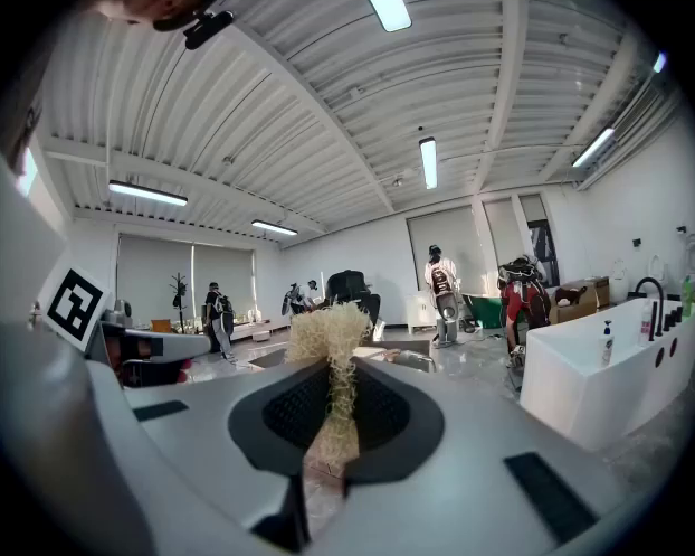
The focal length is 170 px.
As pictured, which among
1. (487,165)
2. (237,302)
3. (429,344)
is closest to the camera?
(429,344)

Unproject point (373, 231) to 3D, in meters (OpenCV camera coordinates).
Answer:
(0.659, -1.175, 4.115)

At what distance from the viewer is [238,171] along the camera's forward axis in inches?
76.07

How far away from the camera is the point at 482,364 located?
1.512 meters

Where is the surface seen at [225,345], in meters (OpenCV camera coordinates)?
(-2.158, 1.200, 2.491)

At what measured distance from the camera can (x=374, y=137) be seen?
5.792ft

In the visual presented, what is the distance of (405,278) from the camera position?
12.305ft

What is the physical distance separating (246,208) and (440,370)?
4.212 m

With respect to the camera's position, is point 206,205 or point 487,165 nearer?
point 487,165

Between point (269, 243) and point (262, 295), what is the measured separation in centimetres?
167.0

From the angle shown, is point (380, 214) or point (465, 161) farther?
point (380, 214)

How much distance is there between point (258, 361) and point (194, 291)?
160.90 inches

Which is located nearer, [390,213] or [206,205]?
[206,205]

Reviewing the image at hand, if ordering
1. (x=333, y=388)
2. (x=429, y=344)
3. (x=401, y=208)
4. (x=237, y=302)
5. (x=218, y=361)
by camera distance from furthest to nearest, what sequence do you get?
(x=237, y=302) > (x=401, y=208) > (x=218, y=361) > (x=429, y=344) > (x=333, y=388)

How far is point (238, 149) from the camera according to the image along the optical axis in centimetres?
155.0

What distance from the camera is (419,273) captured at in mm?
3674

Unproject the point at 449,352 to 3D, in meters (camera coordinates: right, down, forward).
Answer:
(1.403, 1.031, 2.017)

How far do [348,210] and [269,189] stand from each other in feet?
6.154

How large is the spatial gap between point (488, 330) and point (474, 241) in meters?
1.911

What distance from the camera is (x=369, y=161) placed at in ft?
7.347

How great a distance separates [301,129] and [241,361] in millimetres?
3530

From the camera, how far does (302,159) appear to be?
2.021 metres

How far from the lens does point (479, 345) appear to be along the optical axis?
1972 mm
